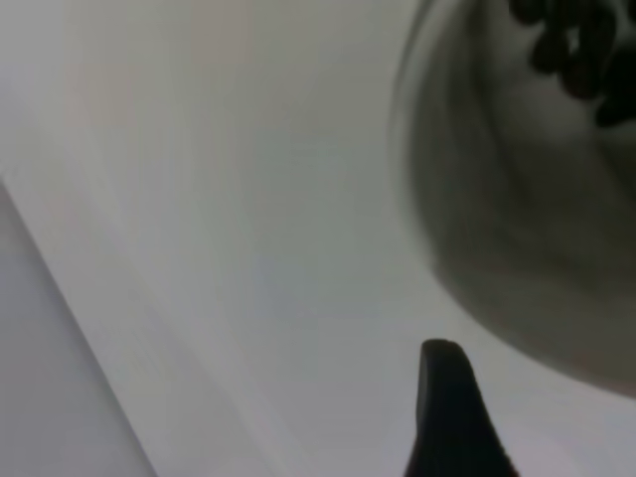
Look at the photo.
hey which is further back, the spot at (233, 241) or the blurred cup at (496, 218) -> The spot at (233, 241).
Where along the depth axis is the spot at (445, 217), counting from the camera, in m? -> 0.190 m.
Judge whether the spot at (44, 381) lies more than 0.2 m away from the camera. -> Yes.
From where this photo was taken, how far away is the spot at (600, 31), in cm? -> 15.0 cm.
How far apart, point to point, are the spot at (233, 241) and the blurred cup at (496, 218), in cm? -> 11.4 cm.
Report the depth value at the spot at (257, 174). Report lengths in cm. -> 22.5 cm.
